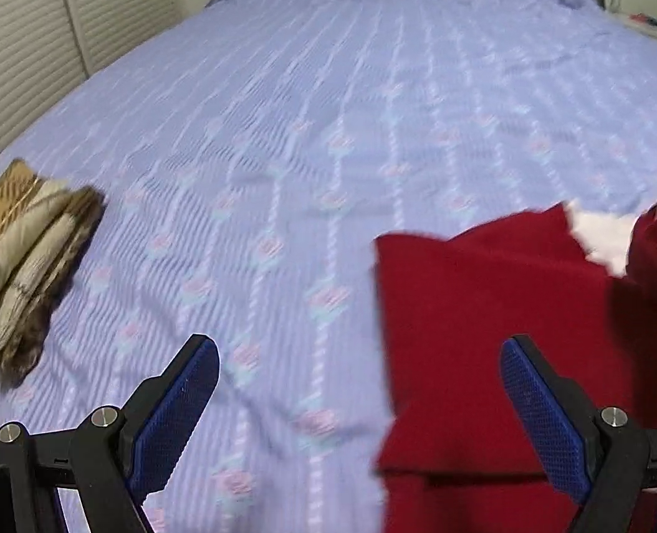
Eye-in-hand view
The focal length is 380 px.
[request] Depth reading at point [57, 220]?
[reply] 29.3 cm
[request] Are the camera and point [489, 99] separated by more than 90 cm?
[reply] nope
[request] distance camera point [417, 495]
[reply] 16.6 cm
[request] In three-dimensional space, how far apart are point [417, 495] and point [557, 495]?
[reply] 7.9 cm
[request] What's the distance from my viewpoint to point [557, 495]?
[reply] 15.3 cm
